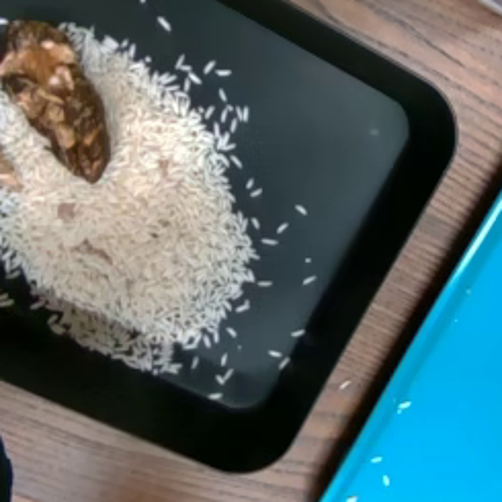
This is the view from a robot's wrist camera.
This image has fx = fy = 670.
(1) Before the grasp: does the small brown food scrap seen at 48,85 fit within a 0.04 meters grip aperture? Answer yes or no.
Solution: yes
